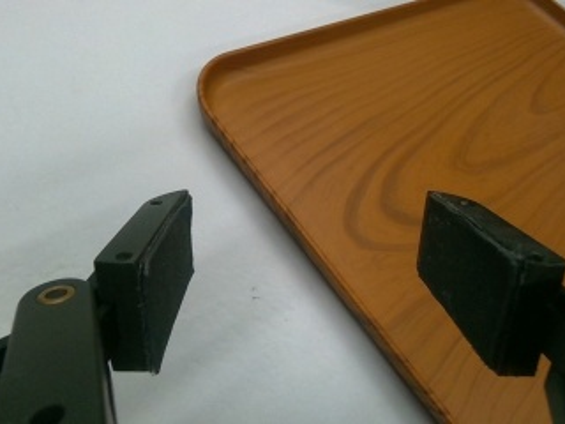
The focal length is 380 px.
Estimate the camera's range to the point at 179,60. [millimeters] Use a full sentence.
In this image, the depth of the point at 179,60 is roughly 213 millimeters.

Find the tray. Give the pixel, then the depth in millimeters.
459,113, 258 millimeters

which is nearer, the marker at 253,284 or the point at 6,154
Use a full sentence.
I'd need a view that shows the marker, and this one doesn't.

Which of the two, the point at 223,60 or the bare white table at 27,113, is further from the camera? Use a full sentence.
Depth comparison of the point at 223,60 and the bare white table at 27,113: the farther is the point at 223,60.

